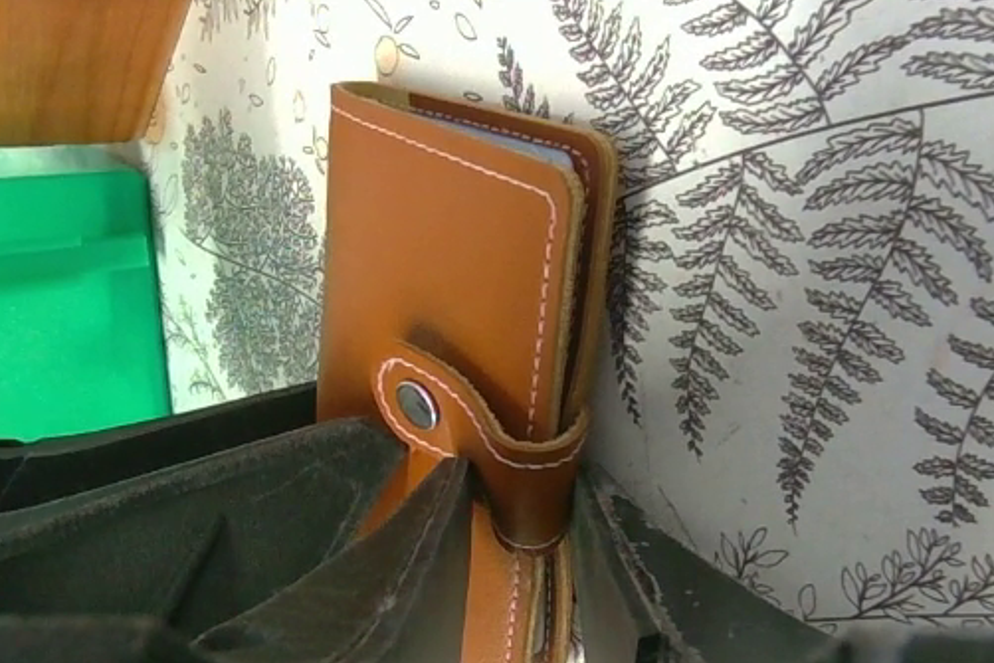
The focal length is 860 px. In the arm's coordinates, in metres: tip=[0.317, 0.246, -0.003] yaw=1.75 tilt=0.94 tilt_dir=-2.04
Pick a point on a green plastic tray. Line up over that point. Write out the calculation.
Green plastic tray: pixel (6, 244)
Where the gripper would land: (526, 477)
Error right in the picture ~ -0.206 m
Error up in the picture ~ 0.015 m
Picture right, in the arm's axes = (cos(yaw), sin(yaw)) = (cos(1.75), sin(1.75)) = (-0.178, 0.984)
Picture up, in the arm's axes = (-sin(yaw), cos(yaw)) = (-0.984, -0.178)
Move = error right * picture right + error up * picture up = -0.206 * (-0.178, 0.984) + 0.015 * (-0.984, -0.178) = (0.022, -0.205) m
Goal = tip + move = (0.317, 0.246) + (0.022, -0.205) = (0.339, 0.041) m
Length of the move = sqrt(0.022**2 + (-0.205)**2) = 0.206 m
Already lined up (within 0.02 m)? 0.206 >= 0.02, so no
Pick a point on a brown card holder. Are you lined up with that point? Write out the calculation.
Brown card holder: pixel (472, 189)
Where the gripper would land: (526, 477)
Error right in the picture ~ -0.007 m
Error up in the picture ~ 0.050 m
Picture right, in the arm's axes = (cos(yaw), sin(yaw)) = (cos(1.75), sin(1.75)) = (-0.178, 0.984)
Picture up, in the arm's axes = (-sin(yaw), cos(yaw)) = (-0.984, -0.178)
Move = error right * picture right + error up * picture up = -0.007 * (-0.178, 0.984) + 0.050 * (-0.984, -0.178) = (-0.048, -0.016) m
Goal = tip + move = (0.317, 0.246) + (-0.048, -0.016) = (0.269, 0.230) m
Length of the move = sqrt((-0.048)**2 + (-0.016)**2) = 0.051 m
Lined up (within 0.02 m)? 0.051 >= 0.02, so no
